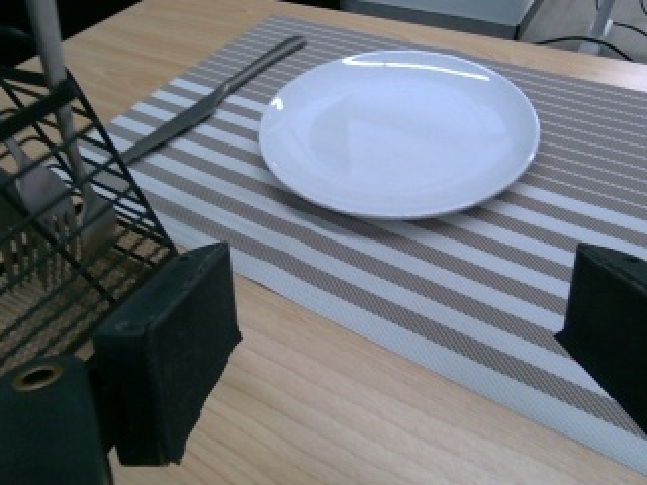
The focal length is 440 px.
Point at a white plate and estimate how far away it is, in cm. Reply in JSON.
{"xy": [399, 136], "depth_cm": 33.0}
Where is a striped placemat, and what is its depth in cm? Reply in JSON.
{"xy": [445, 285], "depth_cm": 24.6}
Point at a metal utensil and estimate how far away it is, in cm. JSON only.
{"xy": [91, 221], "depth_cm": 20.4}
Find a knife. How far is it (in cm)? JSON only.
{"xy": [199, 112], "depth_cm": 36.6}
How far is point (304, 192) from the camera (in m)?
0.275
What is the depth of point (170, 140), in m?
0.351
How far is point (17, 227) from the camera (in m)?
0.183
